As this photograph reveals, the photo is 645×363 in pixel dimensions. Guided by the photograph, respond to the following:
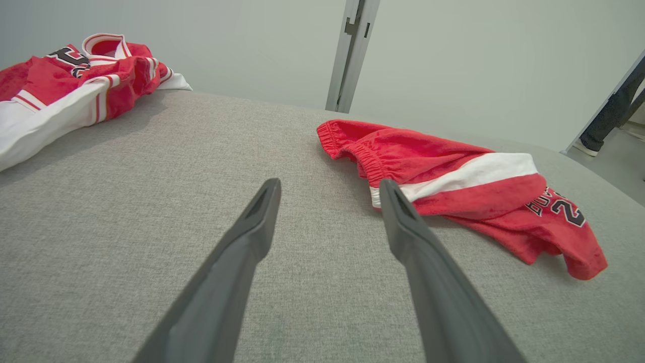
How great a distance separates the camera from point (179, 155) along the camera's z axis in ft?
0.837

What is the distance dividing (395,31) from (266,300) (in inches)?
27.82

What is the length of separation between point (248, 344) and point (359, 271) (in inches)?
3.58

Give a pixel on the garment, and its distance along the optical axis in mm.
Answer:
[453, 187], 228 mm

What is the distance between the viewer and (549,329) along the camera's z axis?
0.186m

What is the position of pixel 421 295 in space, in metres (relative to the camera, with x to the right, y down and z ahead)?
(0.027, 0.033, 0.066)

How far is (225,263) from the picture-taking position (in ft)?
0.218

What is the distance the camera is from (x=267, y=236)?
0.084m

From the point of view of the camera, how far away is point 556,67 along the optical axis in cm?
74.9

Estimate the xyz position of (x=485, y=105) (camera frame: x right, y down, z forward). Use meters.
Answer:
(0.537, -0.226, 0.802)

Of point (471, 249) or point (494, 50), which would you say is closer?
point (471, 249)

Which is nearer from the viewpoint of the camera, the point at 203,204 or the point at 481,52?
the point at 203,204

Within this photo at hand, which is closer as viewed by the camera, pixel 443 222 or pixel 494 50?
pixel 443 222

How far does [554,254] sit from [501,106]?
74.8 cm

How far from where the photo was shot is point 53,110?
0.207 meters

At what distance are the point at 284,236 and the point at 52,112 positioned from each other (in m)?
0.236

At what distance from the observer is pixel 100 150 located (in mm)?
240

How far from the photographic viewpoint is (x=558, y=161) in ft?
1.608
